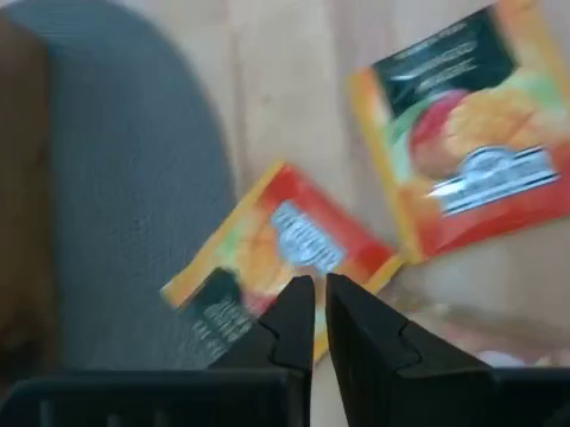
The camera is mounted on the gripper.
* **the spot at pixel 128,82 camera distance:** 20.4 cm
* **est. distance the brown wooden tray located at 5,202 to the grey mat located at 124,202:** 6.4 cm
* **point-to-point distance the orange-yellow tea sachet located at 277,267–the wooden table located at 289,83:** 7.7 cm
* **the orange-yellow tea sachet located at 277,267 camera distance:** 14.8 cm
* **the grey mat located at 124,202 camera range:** 19.0 cm
